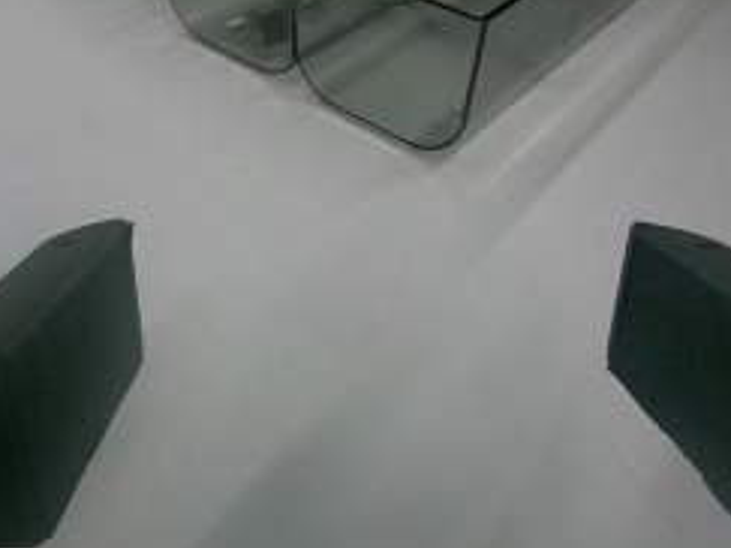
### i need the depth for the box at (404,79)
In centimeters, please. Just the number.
17.9

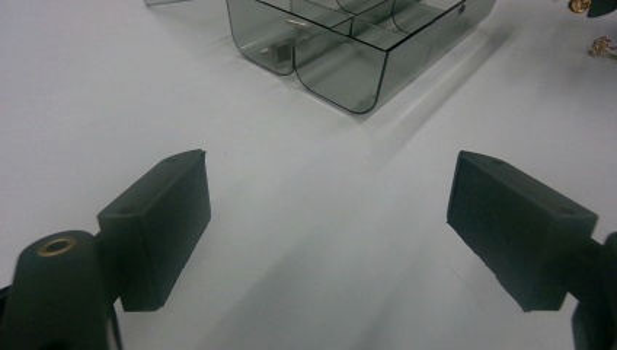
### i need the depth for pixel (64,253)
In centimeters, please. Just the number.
6.1

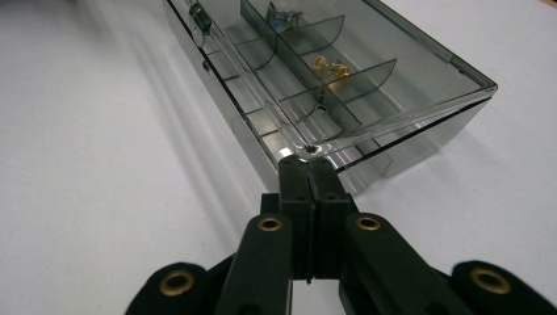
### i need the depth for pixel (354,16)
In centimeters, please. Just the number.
21.0

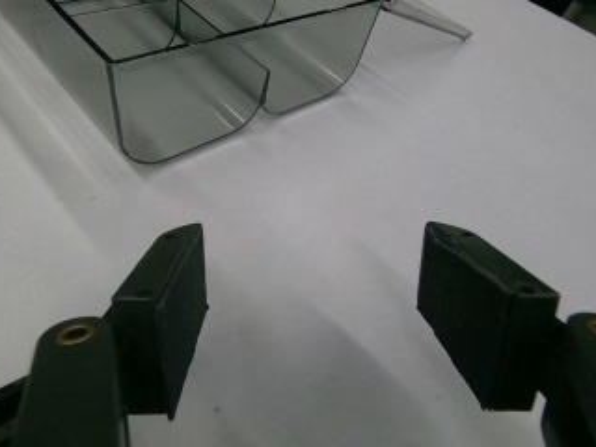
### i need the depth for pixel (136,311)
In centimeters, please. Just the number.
6.2

